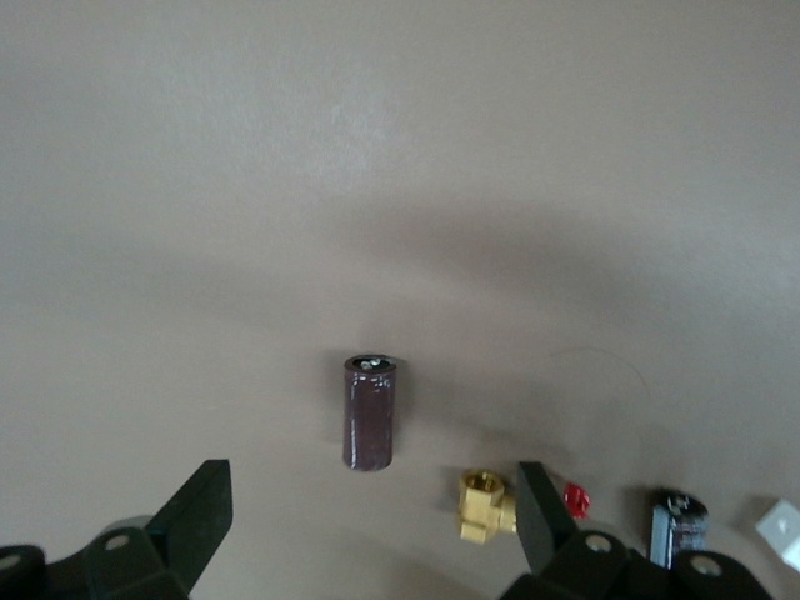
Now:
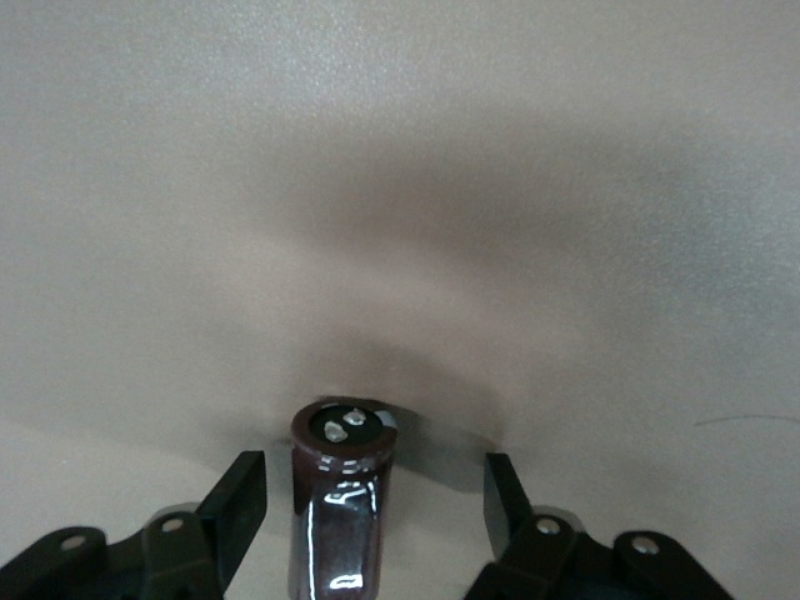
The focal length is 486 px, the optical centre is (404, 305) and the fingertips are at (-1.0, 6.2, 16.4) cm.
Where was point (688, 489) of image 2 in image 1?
[551, 395]
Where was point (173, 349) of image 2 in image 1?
[278, 333]
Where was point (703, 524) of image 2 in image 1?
[561, 415]
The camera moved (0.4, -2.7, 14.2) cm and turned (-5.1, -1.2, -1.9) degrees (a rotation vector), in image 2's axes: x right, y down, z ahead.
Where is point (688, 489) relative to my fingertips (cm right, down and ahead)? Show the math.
Match in image 1: (551, 395)
Lens distortion: small
With the camera's turn undone = (551, 395) rotated by (5.1, 1.2, 1.9) degrees = (558, 356)
Parallax in y = 356 − 489 = -133 px
Pixels from centre = 356 − 305 = 51 px
Depth = (focal length × move down − pixels from centre × move ahead) ÷ parallax = (486 × (-2.7) − 51 × 14.2) ÷ (-133) = (-1312.2 − 724.2) ÷ (-133) = -2036.4 ÷ (-133) = 15.3 cm
Right of the camera ≈ 9.1 cm
Down from the camera ≈ 5.9 cm
Offset = (right, down, depth) − fingertips = (9.1, 5.9, 15.3) − (-1.0, 6.2, 16.4) = (10.1, -0.3, -1.1) cm
Between the fingers? no
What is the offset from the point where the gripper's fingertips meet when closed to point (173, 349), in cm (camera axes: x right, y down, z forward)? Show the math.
Match in image 1: (278, 333)
Lens distortion: small
With the camera's turn undone = (278, 333) rotated by (5.1, 1.2, 1.9) degrees = (289, 286)
Parallax in x = 289 − 173 = 116 px
Pixels from centre = 289 − 404 = -115 px
Depth = (focal length × move right − pixels from centre × move ahead) ÷ parallax = (486 × 0.4 − (-115) × 14.2) ÷ 116 = (194.4 − (-1633)) ÷ 116 = 1827.4 ÷ 116 = 15.8 cm
Right of the camera = (x − centre x) × depth ÷ focal length = (173 − 404) × 15.8 ÷ 486 = -7.5 cm
Down from the camera = (y − centre y) × depth ÷ focal length = (349 − 305) × 15.8 ÷ 486 = 1.4 cm
Offset = (right, down, depth) − fingertips = (-7.5, 1.4, 15.8) − (-1.0, 6.2, 16.4) = (-6.5, -4.8, -0.6) cm
Between the fingers? no
